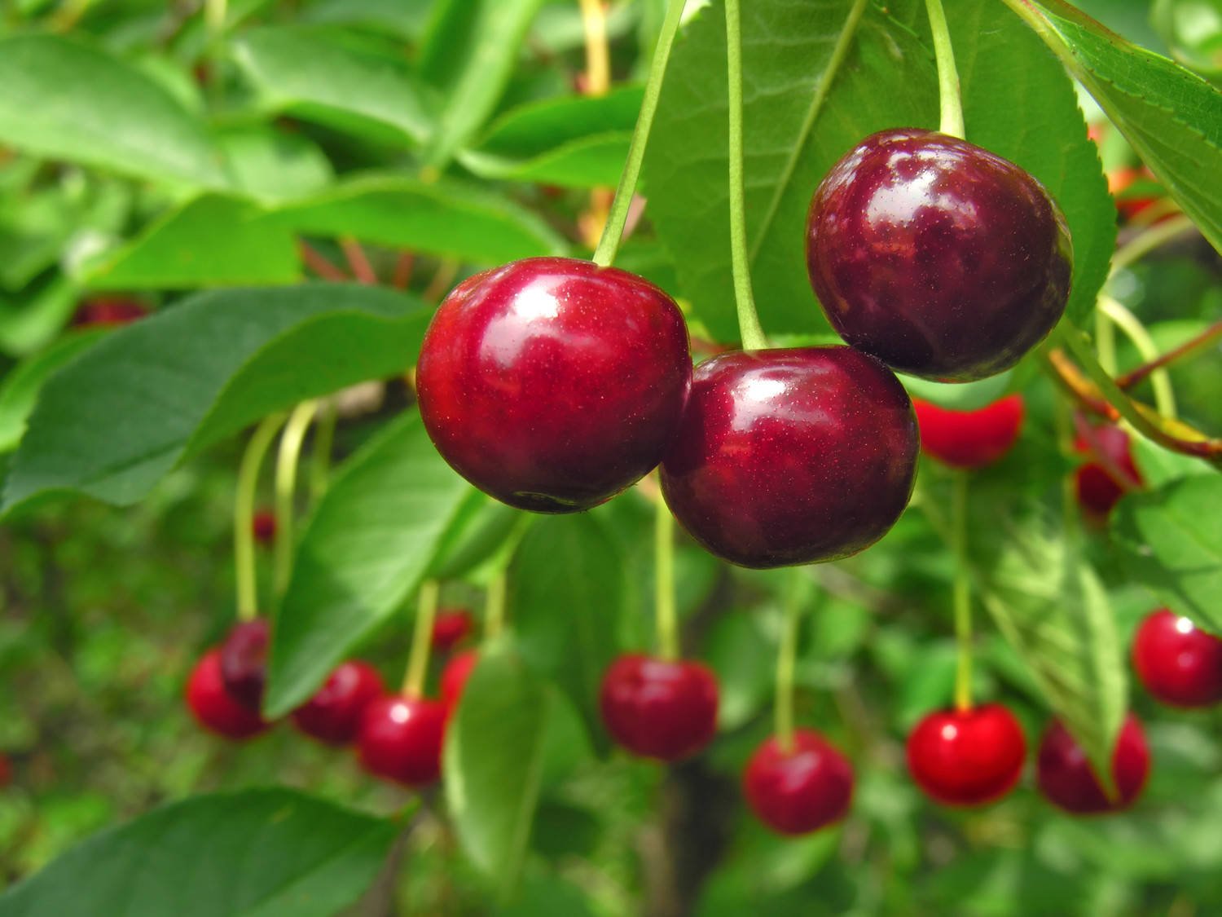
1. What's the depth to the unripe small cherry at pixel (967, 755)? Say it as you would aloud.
two hundred fifty-six millimetres
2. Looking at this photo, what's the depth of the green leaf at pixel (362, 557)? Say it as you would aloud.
two hundred twenty millimetres
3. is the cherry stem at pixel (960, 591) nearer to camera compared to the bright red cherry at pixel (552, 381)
nope
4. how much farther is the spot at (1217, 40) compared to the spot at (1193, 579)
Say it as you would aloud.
sixty-five millimetres
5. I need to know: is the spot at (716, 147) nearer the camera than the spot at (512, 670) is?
yep
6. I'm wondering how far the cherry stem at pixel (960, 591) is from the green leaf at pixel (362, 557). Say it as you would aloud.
ninety-two millimetres
